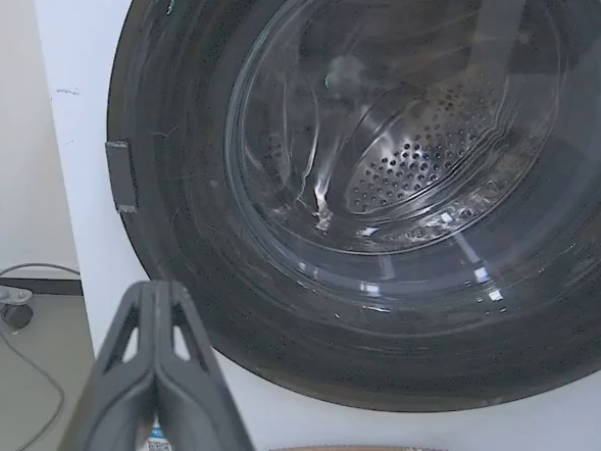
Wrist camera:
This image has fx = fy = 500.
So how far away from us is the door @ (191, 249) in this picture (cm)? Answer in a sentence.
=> The estimated depth of the door @ (191, 249) from the camera is 44.5 cm.
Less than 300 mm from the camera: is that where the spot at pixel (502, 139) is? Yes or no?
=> no
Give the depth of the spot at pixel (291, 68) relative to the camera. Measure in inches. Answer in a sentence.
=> The spot at pixel (291, 68) is at a depth of 17.6 in.
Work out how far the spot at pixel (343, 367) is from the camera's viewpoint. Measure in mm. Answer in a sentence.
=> In this image, the depth of the spot at pixel (343, 367) is roughly 492 mm.
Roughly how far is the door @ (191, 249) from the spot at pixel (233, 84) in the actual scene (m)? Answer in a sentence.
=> A straight line from the door @ (191, 249) to the spot at pixel (233, 84) would be 0.146 m long.
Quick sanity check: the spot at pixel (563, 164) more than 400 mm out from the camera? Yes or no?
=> yes
